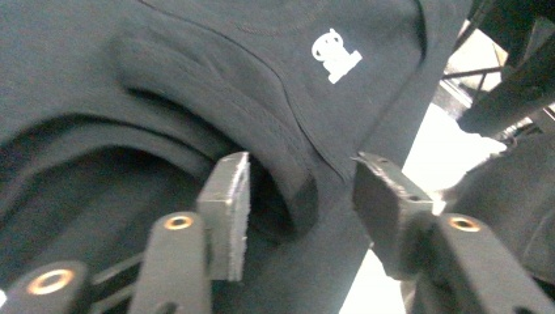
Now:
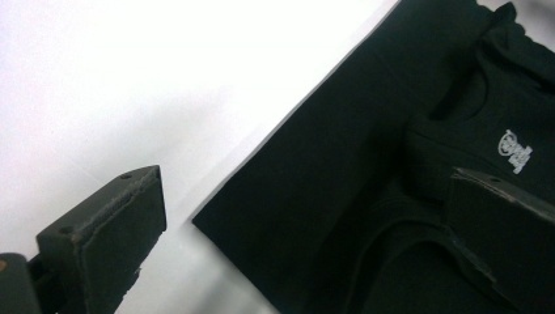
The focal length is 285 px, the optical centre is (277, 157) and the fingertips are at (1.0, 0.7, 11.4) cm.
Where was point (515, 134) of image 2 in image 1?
[341, 36]
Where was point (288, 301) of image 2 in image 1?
out of view
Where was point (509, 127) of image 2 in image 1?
[334, 27]
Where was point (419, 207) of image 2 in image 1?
[124, 103]
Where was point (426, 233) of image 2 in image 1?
[123, 137]
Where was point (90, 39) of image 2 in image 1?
out of view
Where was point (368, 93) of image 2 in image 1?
out of view
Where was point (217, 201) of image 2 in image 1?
out of view
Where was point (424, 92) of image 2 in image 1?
out of view
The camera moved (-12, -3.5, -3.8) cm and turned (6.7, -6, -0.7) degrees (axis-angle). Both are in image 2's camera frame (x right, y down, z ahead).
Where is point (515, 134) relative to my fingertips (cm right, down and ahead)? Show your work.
In image 1: (341, 36)
Lens distortion: small
Corrected for the turn = (341, 36) rotated by (-6.7, 6, 0.7) degrees = (371, 72)
Disparity in x = 371 - 515 = -144 px
Pixels from centre = 371 - 277 = 94 px
Depth = (focal length · move right - pixels from centre · move ahead) / disparity = (285 · (-12) - 94 · (-3.8)) / (-144) = (-3420 - (-357.2)) / (-144) = -3062.8 / (-144) = 21.3 cm
Right of the camera ≈ 18.0 cm
Down from the camera ≈ -1.7 cm
Offset = (right, down, depth) - fingertips = (18.0, -1.7, 21.3) - (1.0, 0.7, 11.4) = (17.0, -2.4, 9.9) cm
Would closing now pinch that exact spot? no
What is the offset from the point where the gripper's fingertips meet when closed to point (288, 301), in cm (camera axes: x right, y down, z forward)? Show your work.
In image 1: out of view, so can't triangulate
Depth by eye ≈ 14.3 cm
Right of the camera = (x - centre x) · depth / focal length = (288 - 277) · 14.3 / 285 = 0.6 cm
Down from the camera = (y - centre y) · depth / focal length = (301 - 157) · 14.3 / 285 = 7.2 cm
Offset = (right, down, depth) - fingertips = (0.6, 7.2, 14.3) - (1.0, 0.7, 11.4) = (-0.4, 6.5, 2.9) cm
Would closing now pinch that exact spot? no
